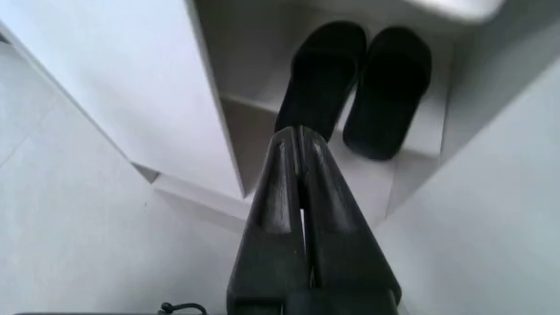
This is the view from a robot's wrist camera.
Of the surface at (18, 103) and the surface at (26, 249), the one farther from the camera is the surface at (18, 103).
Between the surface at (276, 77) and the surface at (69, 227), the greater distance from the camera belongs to the surface at (69, 227).
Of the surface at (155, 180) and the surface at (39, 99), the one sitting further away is the surface at (39, 99).
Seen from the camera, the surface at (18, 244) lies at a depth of 705 mm.
